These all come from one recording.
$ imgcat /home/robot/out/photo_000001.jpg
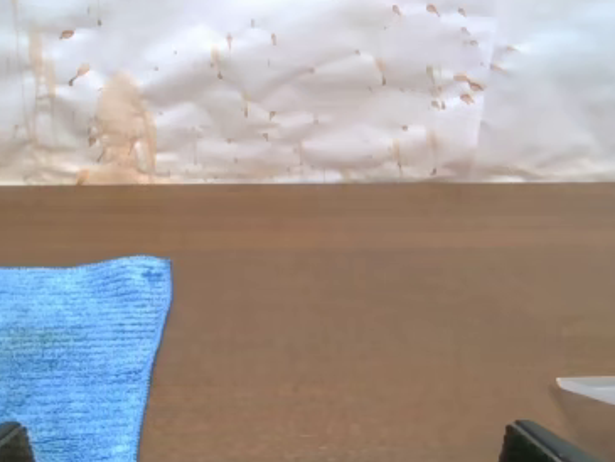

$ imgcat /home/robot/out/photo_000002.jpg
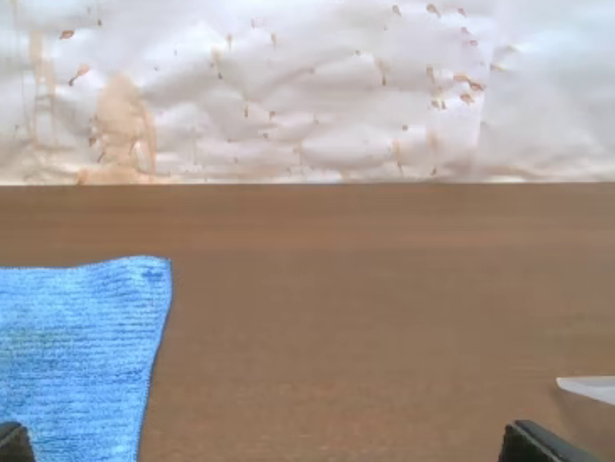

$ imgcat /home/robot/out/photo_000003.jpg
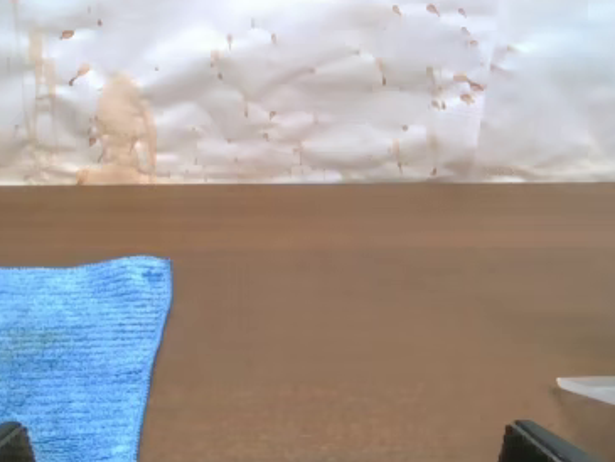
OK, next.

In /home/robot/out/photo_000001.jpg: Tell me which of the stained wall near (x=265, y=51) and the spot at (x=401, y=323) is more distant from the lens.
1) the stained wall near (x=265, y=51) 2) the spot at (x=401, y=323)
1)

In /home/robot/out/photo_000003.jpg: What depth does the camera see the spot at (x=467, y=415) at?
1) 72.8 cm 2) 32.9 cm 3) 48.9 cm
2)

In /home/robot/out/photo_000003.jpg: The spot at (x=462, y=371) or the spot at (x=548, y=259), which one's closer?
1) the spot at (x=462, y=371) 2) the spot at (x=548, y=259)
1)

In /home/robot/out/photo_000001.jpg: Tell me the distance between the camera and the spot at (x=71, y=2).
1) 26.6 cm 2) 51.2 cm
2)

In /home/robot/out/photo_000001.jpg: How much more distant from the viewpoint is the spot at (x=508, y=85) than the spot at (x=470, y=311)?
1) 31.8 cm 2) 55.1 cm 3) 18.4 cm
3)

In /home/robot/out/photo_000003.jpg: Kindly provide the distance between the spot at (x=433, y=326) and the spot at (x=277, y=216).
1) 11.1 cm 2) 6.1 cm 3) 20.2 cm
3)

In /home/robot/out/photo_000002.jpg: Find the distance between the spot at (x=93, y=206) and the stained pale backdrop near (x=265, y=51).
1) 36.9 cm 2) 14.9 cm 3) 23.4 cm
3)

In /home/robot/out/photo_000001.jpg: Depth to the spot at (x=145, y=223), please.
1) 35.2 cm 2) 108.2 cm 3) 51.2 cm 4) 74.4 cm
3)

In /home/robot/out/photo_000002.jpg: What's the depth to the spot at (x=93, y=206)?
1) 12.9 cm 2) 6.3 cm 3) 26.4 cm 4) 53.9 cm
4)

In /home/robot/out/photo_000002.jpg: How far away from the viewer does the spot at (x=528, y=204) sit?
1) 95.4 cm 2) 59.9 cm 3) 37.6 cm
2)

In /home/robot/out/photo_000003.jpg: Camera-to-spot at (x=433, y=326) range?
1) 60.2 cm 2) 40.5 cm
2)

